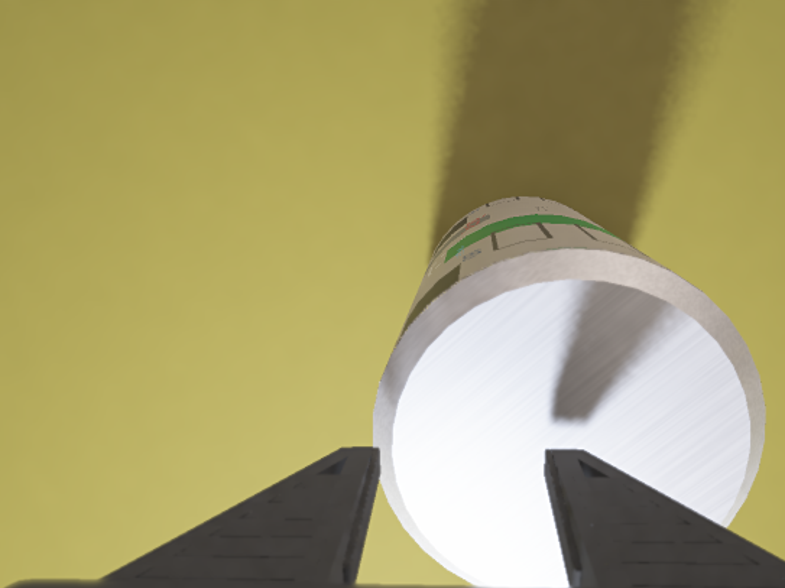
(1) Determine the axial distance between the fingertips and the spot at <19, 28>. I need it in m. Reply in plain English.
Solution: In the pointing direction, the distance still to close between the jaws and the spot at <19, 28> is 0.13 m.
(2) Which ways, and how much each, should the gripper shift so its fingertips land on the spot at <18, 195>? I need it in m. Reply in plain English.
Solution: Along the gripper's own axes, the spot at <18, 195> is offset from the fingertips by 0.16 m to the left, 0.02 m up and 0.13 m forward.
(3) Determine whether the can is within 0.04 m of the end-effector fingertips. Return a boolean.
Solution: True
